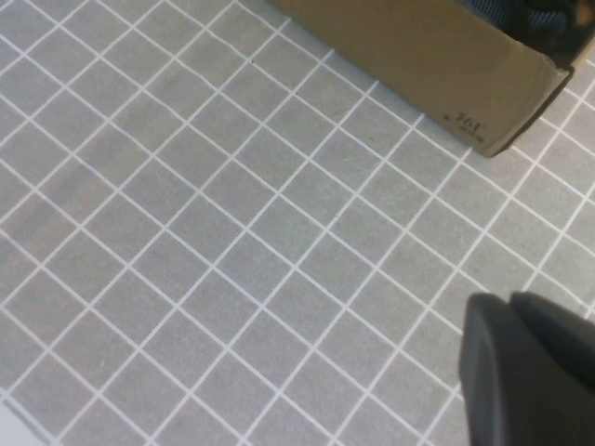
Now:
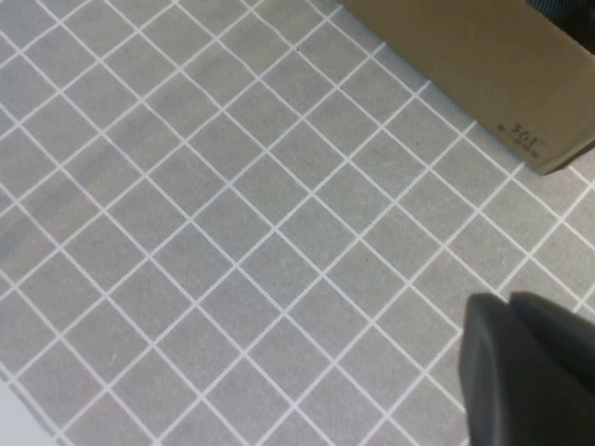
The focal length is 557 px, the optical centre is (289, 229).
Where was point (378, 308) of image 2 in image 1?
[350, 294]
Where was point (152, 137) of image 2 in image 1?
[121, 153]
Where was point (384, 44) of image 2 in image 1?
[332, 50]
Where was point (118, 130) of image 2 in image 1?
[88, 150]
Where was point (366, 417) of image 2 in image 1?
[348, 396]
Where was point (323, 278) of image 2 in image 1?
[295, 270]
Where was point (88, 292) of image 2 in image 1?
[72, 305]
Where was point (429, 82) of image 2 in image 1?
[377, 82]
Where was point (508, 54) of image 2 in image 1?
[443, 48]
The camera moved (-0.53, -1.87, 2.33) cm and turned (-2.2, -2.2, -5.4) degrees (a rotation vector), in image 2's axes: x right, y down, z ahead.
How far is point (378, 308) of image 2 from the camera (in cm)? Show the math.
Same point in image 1: (350, 294)
Lens distortion: small
Corrected for the turn = (350, 294) rotated by (2.2, 2.2, 5.4) degrees = (366, 279)
Disparity in y = 279 - 308 = -29 px
Pixels from centre = 279 - 229 = 50 px
Depth = (focal length * move down - pixels from centre * move ahead) / disparity = (557 * (-1.87) - 50 * 2.33) / (-29) = (-1041.59 - 116.5) / (-29) = -1158.09 / (-29) = 39.9 cm
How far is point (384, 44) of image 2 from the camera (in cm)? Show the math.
Same point in image 1: (332, 50)
Lens distortion: small
Corrected for the turn = (332, 50) rotated by (2.2, 2.2, 5.4) degrees = (372, 31)
Disparity in y = 31 - 44 = -13 px
Pixels from centre = 31 - 229 = -198 px
Depth = (focal length * move down - pixels from centre * move ahead) / disparity = (557 * (-1.87) - (-198) * 2.33) / (-13) = (-1041.59 - (-461.34)) / (-13) = -580.25 / (-13) = 44.6 cm
